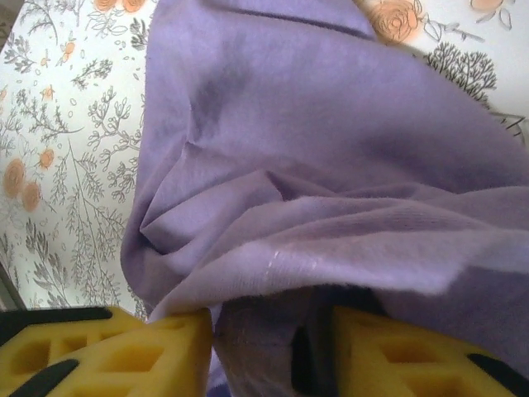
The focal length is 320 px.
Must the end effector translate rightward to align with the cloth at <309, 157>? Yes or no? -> Yes
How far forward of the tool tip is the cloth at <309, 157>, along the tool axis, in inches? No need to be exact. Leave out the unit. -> 3
